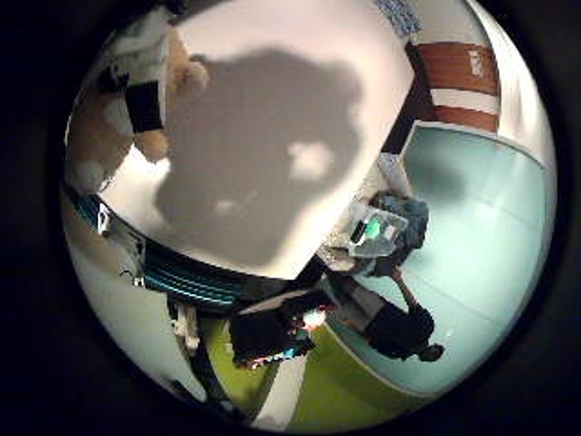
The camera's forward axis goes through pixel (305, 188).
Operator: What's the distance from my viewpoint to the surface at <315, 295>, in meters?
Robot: The surface at <315, 295> sits about 0.833 m away.
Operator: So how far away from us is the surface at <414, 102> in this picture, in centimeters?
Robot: 205.4 cm.
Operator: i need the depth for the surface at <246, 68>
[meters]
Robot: Somewhere near 0.129 m.
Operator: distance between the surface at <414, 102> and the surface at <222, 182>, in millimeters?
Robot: Around 3423 mm.
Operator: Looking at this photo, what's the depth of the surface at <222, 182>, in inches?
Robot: 6.2 in from the camera.
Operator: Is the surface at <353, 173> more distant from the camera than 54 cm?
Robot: No.
